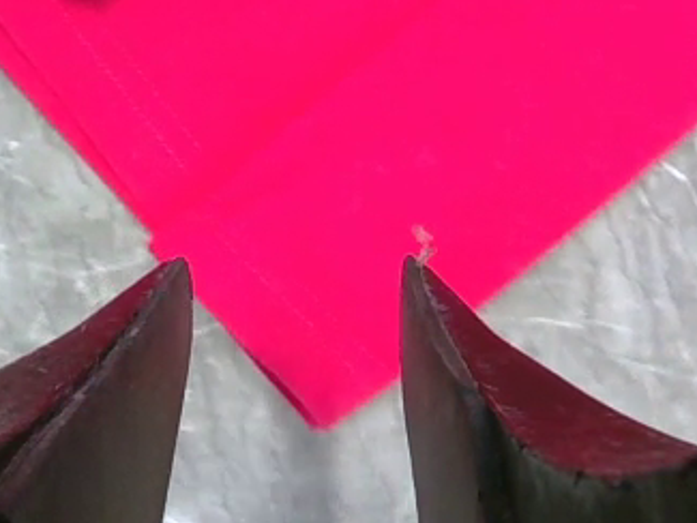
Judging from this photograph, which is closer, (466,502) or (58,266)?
(466,502)

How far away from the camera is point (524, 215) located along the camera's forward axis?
0.761 ft

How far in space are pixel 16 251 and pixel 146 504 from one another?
0.122 meters

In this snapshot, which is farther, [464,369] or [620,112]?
[620,112]

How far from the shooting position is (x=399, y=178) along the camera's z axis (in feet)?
0.735

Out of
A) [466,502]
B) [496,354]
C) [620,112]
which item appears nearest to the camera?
[466,502]

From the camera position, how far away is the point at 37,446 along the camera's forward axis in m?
0.075

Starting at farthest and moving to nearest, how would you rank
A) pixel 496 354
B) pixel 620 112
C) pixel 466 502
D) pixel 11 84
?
pixel 620 112 > pixel 11 84 > pixel 496 354 > pixel 466 502

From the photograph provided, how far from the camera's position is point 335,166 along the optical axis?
22.0 centimetres

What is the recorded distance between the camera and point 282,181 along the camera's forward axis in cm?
21.7

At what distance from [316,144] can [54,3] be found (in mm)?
75

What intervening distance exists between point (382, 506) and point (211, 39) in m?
0.139

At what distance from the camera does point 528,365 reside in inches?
3.94

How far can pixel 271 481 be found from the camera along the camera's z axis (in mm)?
241

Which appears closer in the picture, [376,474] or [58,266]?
[58,266]

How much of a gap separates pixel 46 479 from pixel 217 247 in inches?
5.41

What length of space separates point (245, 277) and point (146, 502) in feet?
0.328

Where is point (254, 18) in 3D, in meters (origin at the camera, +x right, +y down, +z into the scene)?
(-0.024, -0.063, 0.212)

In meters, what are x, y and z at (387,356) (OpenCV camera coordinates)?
(0.010, 0.025, 0.228)

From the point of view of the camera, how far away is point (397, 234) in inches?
8.93

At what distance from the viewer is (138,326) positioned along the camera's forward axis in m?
0.112

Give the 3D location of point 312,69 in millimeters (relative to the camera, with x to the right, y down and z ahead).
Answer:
(-10, -50, 217)

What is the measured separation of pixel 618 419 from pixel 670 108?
0.170 metres
